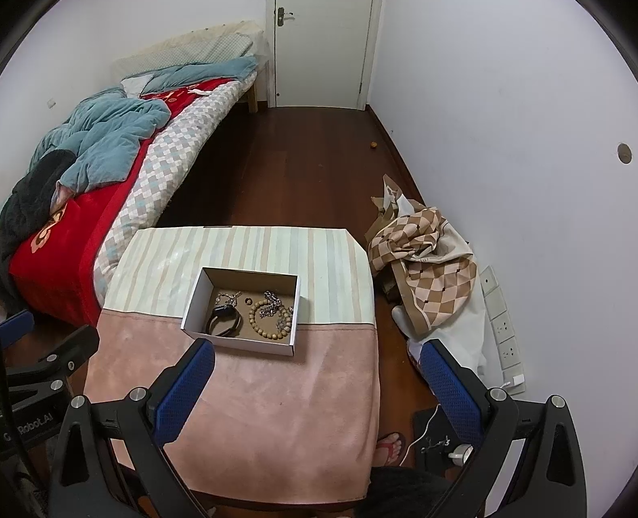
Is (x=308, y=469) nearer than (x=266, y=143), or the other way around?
(x=308, y=469)

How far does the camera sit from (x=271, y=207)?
1.244 meters

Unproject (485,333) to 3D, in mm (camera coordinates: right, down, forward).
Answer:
(581, 253, 698)

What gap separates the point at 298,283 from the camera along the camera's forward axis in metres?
0.399

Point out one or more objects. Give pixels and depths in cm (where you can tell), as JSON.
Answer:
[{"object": "table", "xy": [278, 419], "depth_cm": 33.2}, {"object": "white cardboard box", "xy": [238, 343], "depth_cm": 35.6}, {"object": "wooden bead bracelet", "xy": [260, 324]}, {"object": "silver chain", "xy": [271, 305]}, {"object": "black band", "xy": [222, 320]}, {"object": "small ring", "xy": [248, 301]}]

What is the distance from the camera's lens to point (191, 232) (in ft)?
1.768

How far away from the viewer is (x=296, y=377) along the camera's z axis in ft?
1.239

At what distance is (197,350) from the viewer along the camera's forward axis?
96 mm

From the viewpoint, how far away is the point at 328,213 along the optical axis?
124.8cm

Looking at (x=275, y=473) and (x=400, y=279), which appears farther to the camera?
(x=400, y=279)

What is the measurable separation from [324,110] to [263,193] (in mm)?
1348

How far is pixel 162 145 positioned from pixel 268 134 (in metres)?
1.141

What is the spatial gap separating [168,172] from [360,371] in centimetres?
80.0

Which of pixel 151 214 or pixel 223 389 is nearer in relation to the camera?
pixel 223 389

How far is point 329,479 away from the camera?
27.5 centimetres

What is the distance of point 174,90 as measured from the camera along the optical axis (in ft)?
4.019

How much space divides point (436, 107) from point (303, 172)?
0.849 m

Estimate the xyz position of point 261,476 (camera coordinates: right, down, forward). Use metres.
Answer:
(-0.090, 0.339, 0.270)
